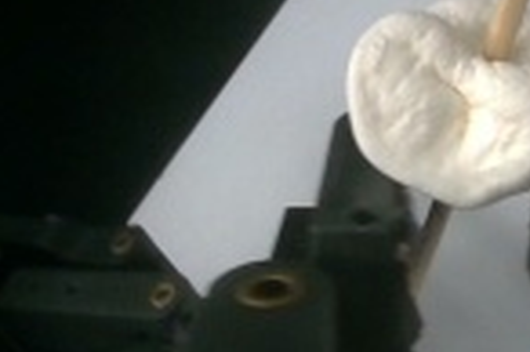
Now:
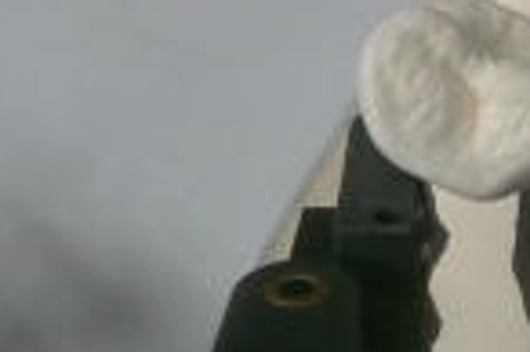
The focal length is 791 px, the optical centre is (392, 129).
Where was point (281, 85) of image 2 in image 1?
out of view
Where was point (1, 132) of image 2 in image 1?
hidden
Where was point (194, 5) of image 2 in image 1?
out of view
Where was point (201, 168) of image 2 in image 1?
out of view
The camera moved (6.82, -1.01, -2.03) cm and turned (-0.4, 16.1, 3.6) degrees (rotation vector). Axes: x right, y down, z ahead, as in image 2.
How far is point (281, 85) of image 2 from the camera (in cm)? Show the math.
In image 1: out of view, so can't triangulate
Estimated depth ≈ 25.1 cm
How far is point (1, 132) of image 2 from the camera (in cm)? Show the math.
In image 1: hidden, so can't triangulate
Estimated depth ≈ 33.4 cm
